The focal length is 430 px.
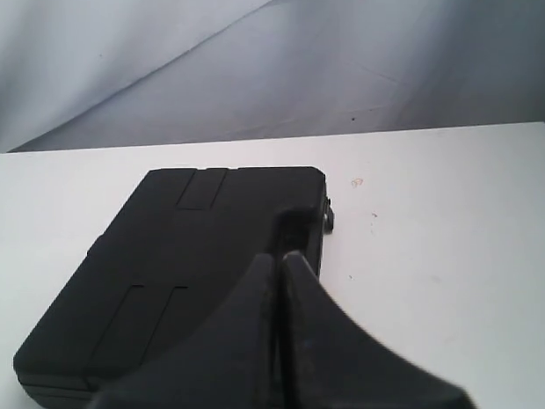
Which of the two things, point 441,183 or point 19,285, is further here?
point 441,183

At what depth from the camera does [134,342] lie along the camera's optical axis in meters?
0.326

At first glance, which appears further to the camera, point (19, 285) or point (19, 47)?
point (19, 47)

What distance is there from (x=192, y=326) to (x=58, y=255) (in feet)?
0.826

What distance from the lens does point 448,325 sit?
37.7 cm

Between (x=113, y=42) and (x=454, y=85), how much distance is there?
714mm

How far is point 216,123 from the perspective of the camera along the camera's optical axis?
39.75 inches

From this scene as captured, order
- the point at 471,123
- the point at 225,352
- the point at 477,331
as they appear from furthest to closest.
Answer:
the point at 471,123 → the point at 477,331 → the point at 225,352

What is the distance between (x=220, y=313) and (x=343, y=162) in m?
0.535

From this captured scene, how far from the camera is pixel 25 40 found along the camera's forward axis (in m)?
0.866

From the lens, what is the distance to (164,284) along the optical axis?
1.217ft

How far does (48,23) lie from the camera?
33.25 inches

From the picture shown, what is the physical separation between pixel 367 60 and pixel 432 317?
0.647m

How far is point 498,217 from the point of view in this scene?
48.2 centimetres

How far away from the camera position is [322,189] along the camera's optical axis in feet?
1.528

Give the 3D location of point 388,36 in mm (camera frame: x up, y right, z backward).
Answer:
(336, 233, -859)

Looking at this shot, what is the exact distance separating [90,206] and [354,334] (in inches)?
21.95

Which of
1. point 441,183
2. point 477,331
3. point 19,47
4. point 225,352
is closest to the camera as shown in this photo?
point 225,352

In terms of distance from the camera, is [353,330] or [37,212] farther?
[37,212]

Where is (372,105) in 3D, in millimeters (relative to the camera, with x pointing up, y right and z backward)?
(221, 222, -957)

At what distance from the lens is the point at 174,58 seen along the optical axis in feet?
2.930

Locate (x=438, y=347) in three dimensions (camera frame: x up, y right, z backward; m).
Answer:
(-0.117, 0.135, -0.361)
